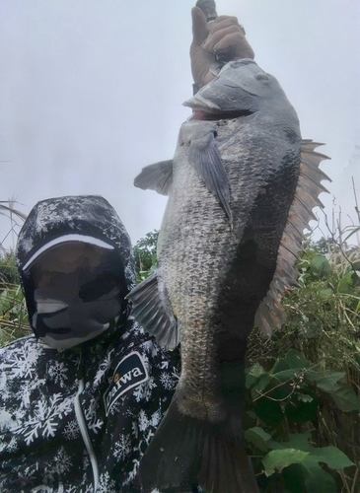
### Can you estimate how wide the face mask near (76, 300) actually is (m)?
0.170 metres.

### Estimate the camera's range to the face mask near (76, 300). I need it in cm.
117.8 centimetres.

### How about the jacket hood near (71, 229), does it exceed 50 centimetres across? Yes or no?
No.

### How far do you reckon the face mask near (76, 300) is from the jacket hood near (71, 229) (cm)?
12.7 centimetres.

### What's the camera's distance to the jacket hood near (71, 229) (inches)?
47.1 inches.

